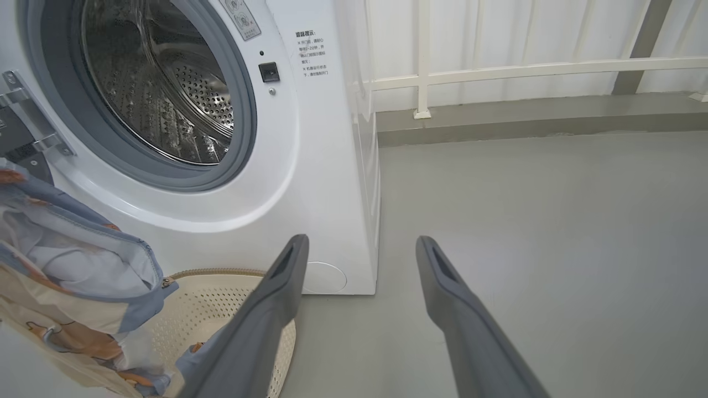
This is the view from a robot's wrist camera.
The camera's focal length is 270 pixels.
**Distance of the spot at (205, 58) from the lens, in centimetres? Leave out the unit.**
61.5

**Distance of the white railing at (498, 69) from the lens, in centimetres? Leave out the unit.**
98.1

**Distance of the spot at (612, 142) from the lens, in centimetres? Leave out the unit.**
87.4

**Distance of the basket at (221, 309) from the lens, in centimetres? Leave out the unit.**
55.3

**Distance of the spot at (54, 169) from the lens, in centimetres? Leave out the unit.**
41.6

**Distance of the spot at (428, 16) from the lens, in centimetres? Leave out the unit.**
86.7

